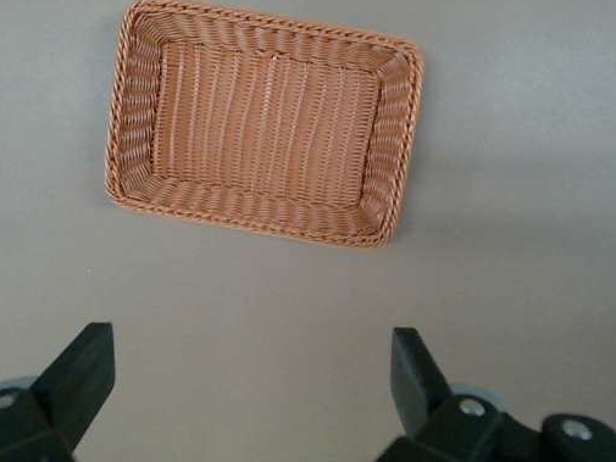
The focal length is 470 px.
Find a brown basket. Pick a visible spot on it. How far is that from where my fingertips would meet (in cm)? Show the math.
Where the fingertips would meet: pixel (253, 353), depth ≈ 16.4 cm
Brown basket: pixel (256, 121), depth ≈ 60.0 cm
Forward = object depth - fingertip depth = 60.0 - 16.4 = 43.6 cm
Right of the fingertips ≈ -2.3 cm
Down from the fingertips ≈ -13.0 cm
Distance = √(forward² + right² + down²) = √(43.6² + (-2.3)² + (-13.0)²) = 45.6 cm
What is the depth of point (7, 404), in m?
0.107
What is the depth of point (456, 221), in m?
0.614
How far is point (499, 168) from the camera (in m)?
0.605
